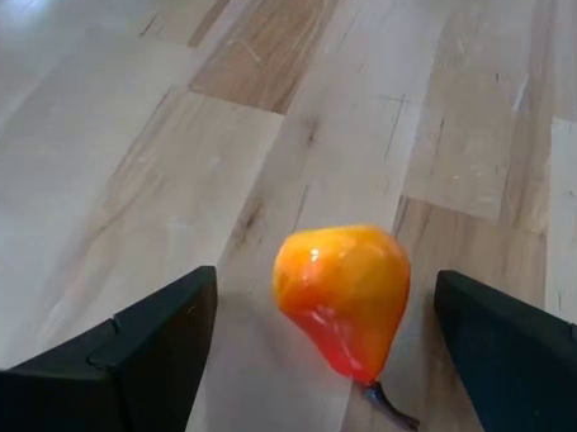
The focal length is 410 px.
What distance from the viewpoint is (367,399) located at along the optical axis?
0.319 feet

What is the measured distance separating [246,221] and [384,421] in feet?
0.211

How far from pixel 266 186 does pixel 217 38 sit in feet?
0.242

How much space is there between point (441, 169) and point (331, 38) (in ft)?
0.235

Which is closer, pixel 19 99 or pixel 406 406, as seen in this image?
pixel 406 406

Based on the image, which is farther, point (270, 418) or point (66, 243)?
point (66, 243)

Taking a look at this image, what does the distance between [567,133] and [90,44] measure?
0.587ft

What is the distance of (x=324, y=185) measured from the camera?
0.421ft

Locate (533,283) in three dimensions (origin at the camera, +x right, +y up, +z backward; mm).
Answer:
(68, -19, -113)

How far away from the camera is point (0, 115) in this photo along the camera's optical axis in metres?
0.142

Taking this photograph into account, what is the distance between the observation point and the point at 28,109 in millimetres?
144

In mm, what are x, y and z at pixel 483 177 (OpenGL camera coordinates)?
(62, 12, -131)

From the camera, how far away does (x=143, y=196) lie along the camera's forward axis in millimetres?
126

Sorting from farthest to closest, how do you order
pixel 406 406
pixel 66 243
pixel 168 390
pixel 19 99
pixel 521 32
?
pixel 521 32 → pixel 19 99 → pixel 66 243 → pixel 406 406 → pixel 168 390

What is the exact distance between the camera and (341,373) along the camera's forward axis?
0.307 ft

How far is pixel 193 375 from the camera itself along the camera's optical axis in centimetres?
8.8

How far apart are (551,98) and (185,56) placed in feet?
0.448

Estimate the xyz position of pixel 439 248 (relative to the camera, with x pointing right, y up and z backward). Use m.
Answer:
(0.043, -0.010, -0.118)

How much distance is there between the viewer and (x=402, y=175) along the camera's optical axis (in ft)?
0.428

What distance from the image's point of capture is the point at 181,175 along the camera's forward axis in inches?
5.11

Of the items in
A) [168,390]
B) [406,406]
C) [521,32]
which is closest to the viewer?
[168,390]

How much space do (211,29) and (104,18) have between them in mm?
45

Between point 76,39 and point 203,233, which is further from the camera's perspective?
point 76,39
